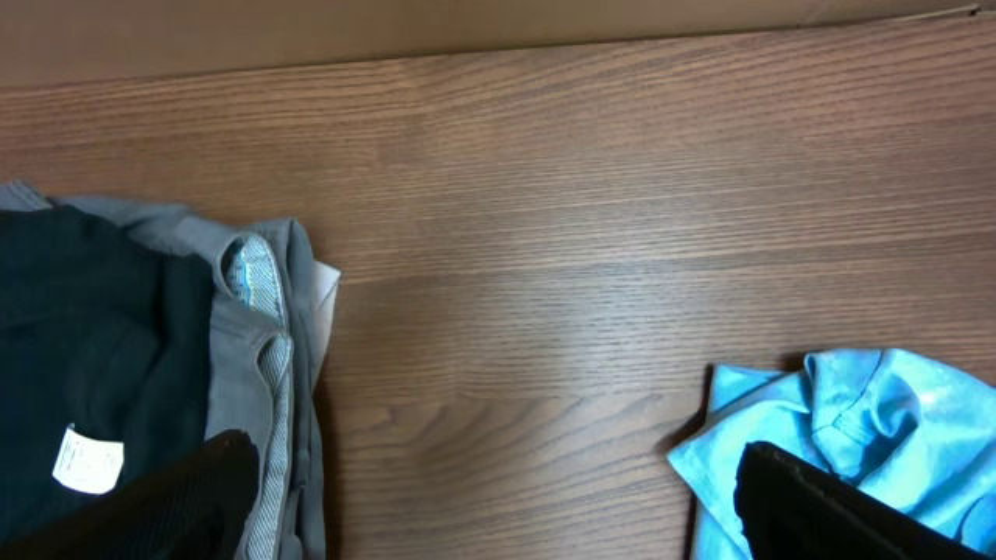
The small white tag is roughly 3.0 cm across.
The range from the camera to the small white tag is 25.2 cm.
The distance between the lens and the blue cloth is 31.3 cm.
